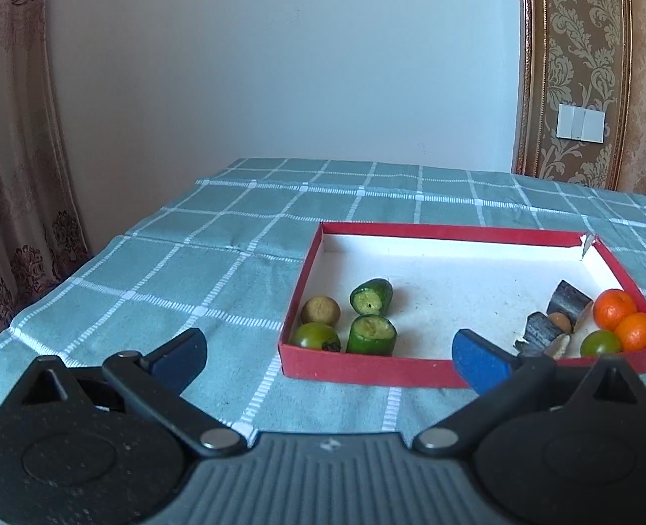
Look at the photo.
Operator: Locate a brown round fruit with one point. It may not be in the frame, in which case answer "None".
Robot: (321, 311)
Operator: The surface at (238, 310) to the surface at (28, 359), how far?
Robot: 21.3cm
Operator: Where in the image can you see a green fruit? It may not be in the frame, in which case answer "None".
Robot: (601, 343)
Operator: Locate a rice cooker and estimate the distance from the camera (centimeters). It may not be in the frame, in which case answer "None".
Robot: None
